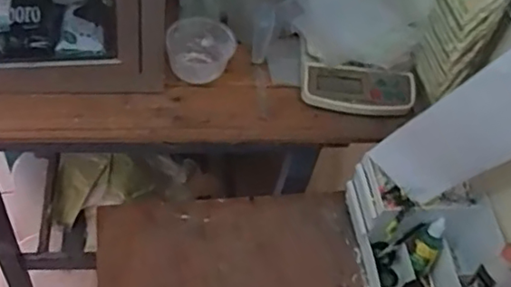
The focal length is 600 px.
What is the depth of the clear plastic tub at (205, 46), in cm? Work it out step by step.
Endpoints: (165, 46), (237, 46)
True size ≈ 10.3 cm
Apparent size = 237 - 165 = 72 px
Depth = focal length · true size / apparent size = 600 · 10.3 / 72 = 85.8 cm
